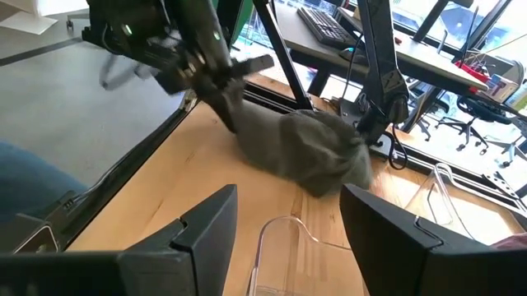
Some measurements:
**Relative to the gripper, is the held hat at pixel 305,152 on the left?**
no

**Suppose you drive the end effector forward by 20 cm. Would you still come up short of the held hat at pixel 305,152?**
yes

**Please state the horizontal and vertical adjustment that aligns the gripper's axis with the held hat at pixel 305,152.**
4.3 cm to the right and 9.0 cm down

